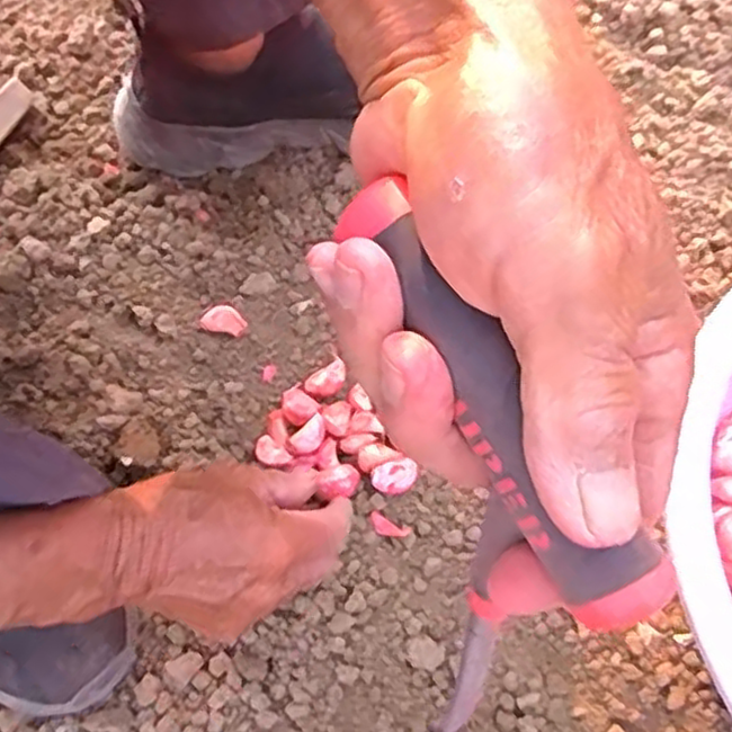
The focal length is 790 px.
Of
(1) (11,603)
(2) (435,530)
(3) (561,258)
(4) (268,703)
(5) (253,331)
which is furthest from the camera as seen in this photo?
(5) (253,331)

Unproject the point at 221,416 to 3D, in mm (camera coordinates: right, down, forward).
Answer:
(-95, 33, 515)

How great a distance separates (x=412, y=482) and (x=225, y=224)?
0.770ft

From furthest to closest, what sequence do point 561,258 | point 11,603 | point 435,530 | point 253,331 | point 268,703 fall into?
point 253,331
point 435,530
point 268,703
point 11,603
point 561,258

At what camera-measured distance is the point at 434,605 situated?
469 mm

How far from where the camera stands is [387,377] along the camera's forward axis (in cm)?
18.5

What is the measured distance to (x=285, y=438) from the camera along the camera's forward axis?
1.629 ft

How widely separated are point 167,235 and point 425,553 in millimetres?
287

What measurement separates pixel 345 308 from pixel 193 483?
9.07 inches

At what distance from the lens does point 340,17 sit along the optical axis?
0.21 metres

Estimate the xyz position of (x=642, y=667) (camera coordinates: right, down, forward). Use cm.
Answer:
(15.8, 17.2, 45.2)

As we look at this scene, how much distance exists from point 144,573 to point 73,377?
191 millimetres

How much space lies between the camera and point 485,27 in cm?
16.6

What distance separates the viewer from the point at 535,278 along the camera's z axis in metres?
0.16

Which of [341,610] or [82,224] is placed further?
[82,224]

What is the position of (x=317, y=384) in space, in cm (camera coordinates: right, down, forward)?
(-3.2, 1.2, 51.6)

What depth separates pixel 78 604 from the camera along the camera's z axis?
1.186ft

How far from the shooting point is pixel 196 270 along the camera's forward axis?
1.823ft

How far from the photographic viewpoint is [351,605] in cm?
46.1

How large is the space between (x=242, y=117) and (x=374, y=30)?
374 mm

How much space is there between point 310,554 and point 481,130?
285mm

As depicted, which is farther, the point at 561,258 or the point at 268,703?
the point at 268,703

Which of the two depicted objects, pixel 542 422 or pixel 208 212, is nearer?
pixel 542 422
